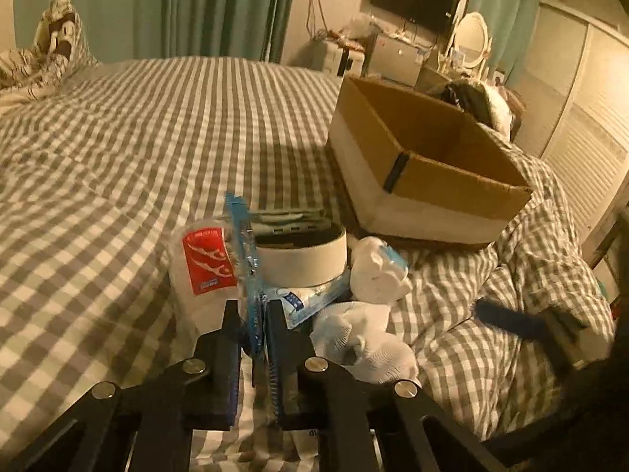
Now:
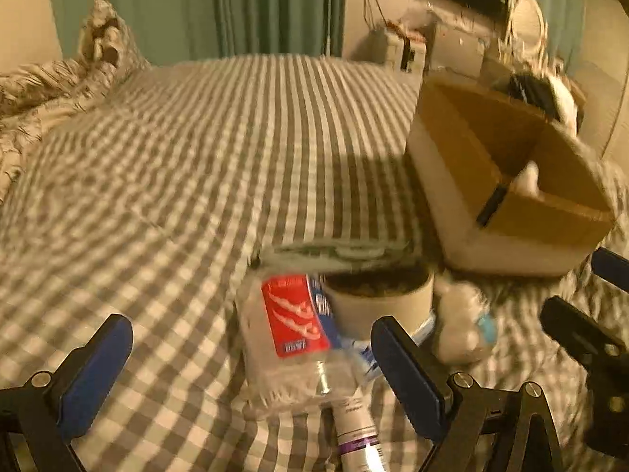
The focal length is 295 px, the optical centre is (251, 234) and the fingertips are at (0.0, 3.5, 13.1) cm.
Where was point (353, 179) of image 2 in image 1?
[278, 165]
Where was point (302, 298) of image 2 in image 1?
[216, 246]
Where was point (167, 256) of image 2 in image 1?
[112, 218]
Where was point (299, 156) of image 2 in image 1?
[230, 145]
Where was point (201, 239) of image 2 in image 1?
[141, 210]
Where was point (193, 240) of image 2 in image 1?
[134, 210]
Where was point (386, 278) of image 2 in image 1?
[302, 236]
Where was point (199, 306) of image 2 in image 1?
[140, 259]
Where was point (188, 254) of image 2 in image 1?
[131, 219]
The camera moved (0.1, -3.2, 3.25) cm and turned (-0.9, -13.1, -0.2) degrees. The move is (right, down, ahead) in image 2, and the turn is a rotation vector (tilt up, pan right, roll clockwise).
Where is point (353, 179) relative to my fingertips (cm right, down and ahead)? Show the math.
Same point in image 1: (278, 165)
Lens distortion: small
With the camera's turn undone = (278, 165) rotated by (0.9, 13.1, 0.2) degrees = (349, 157)
Parallax in y = 157 − 179 = -22 px
Pixels from centre = 157 − 234 = -77 px
Depth = (focal length × move down − pixels from centre × move ahead) ÷ parallax = (295 × (-3.2) − (-77) × 3.25) ÷ (-22) = (-944 − (-250.25)) ÷ (-22) = -693.75 ÷ (-22) = 31.5 cm
Right of the camera ≈ 11.5 cm
Down from the camera ≈ -6.2 cm
From the fingertips = (right, down, depth) − fingertips = (11.5, -6.2, 31.5) − (0.0, 3.5, 13.1) = (11.5, -9.7, 18.4) cm
Between the fingers? no
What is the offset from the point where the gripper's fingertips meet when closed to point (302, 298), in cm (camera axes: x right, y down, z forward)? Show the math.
Same point in image 1: (216, 246)
Lens distortion: small
With the camera's turn undone = (216, 246) rotated by (0.9, 13.1, 0.2) degrees = (284, 241)
Parallax in y = 241 − 298 = -57 px
Pixels from centre = 241 − 234 = 7 px
Depth = (focal length × move down − pixels from centre × move ahead) ÷ parallax = (295 × (-3.2) − 7 × 3.25) ÷ (-57) = (-944 − 22.75) ÷ (-57) = -966.75 ÷ (-57) = 17.0 cm
Right of the camera ≈ 3.1 cm
Down from the camera ≈ 3.8 cm
From the fingertips = (right, down, depth) − fingertips = (3.1, 3.8, 17.0) − (0.0, 3.5, 13.1) = (3.1, 0.3, 3.9) cm
Between the fingers? no
